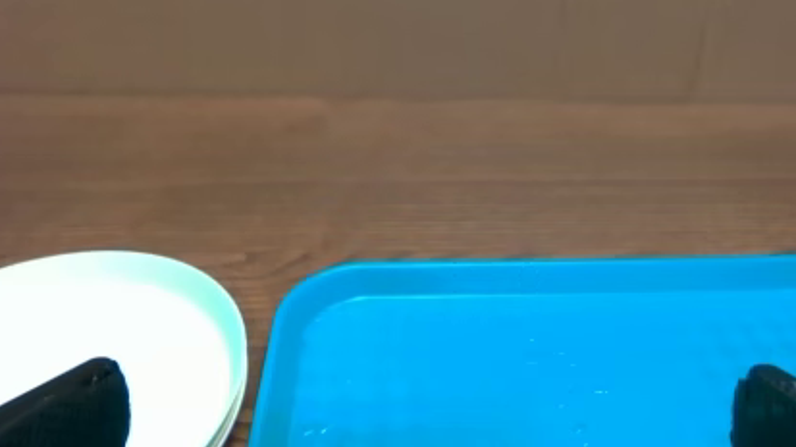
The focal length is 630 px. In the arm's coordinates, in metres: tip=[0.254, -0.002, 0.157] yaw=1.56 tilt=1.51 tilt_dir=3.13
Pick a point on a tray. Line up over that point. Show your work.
Tray: pixel (488, 388)
Going straight down, the gripper lands: below the image
Offset right in the image: about 0.035 m
Offset up in the image: about 0.147 m
Image right, in the arm's axes = (cos(yaw), sin(yaw)) = (cos(1.56), sin(1.56)) = (0.011, 1.000)
Image up, in the arm's axes = (-sin(yaw), cos(yaw)) = (-1.000, 0.011)
Move = offset right * image right + offset up * image up = 0.035 * (0.011, 1.000) + 0.147 * (-1.000, 0.011) = (-0.147, 0.037) m
Goal = tip + move = (0.254, -0.002) + (-0.147, 0.037) = (0.107, 0.035) m
Length of the move = sqrt((-0.147)^2 + 0.037^2) = 0.152 m
Already lined up (within 0.02 m)? 0.152 >= 0.02, so no
